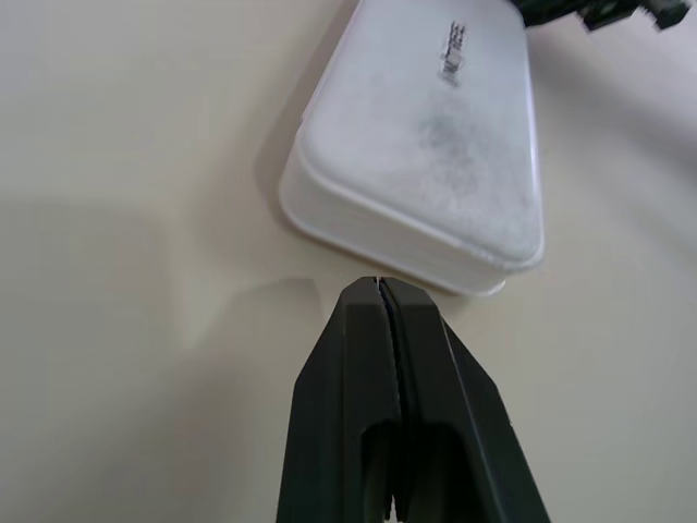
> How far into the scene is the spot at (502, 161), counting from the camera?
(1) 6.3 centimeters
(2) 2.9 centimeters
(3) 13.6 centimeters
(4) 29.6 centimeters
(3) 13.6 centimeters
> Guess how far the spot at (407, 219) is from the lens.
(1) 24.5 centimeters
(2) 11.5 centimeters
(2) 11.5 centimeters
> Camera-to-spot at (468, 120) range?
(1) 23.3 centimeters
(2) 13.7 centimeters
(2) 13.7 centimeters
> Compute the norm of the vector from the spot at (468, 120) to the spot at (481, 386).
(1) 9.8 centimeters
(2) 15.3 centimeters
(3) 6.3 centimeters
(1) 9.8 centimeters
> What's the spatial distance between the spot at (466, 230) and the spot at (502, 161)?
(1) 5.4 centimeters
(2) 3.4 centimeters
(2) 3.4 centimeters
